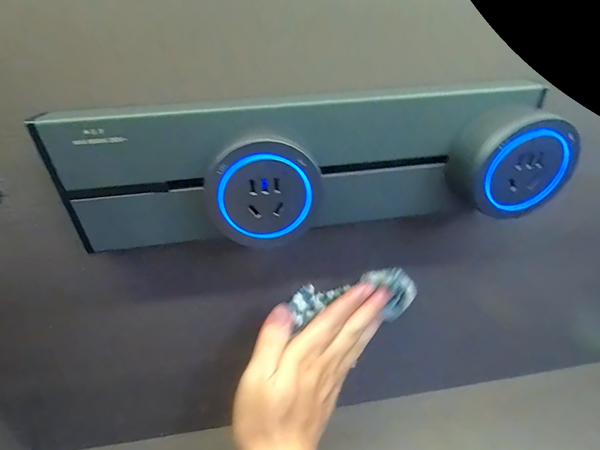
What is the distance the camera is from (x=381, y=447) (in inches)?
13.18

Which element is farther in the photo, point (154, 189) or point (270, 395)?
point (270, 395)

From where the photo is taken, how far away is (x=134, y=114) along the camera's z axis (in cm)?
16.9

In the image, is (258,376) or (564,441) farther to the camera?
(564,441)

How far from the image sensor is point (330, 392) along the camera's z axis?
0.819 ft

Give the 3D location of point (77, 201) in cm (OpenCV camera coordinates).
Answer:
(-13.0, -1.4, 18.7)

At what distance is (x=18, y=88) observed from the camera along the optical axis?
0.441 ft

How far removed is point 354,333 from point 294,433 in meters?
0.082

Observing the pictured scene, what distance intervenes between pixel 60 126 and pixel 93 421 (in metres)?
0.311

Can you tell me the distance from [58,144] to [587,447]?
536 mm

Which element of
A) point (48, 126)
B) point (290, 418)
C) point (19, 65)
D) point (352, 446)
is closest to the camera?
point (19, 65)

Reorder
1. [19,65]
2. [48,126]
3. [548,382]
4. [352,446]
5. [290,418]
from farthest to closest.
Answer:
[548,382] > [352,446] > [290,418] > [48,126] > [19,65]

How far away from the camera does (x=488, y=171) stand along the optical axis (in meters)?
0.183

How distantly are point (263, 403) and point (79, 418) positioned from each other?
0.756 feet

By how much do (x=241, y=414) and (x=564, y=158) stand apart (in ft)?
0.852

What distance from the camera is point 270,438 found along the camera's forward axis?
0.702 ft

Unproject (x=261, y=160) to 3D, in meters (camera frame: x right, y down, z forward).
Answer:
(-0.020, -0.033, 0.162)

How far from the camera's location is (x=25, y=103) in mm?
151

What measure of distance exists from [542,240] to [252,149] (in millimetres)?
584

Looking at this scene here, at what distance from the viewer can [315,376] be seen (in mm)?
239

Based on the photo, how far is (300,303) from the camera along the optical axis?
268 mm

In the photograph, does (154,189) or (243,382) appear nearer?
(154,189)

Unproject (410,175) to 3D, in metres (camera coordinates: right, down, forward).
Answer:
(0.075, -0.034, 0.219)
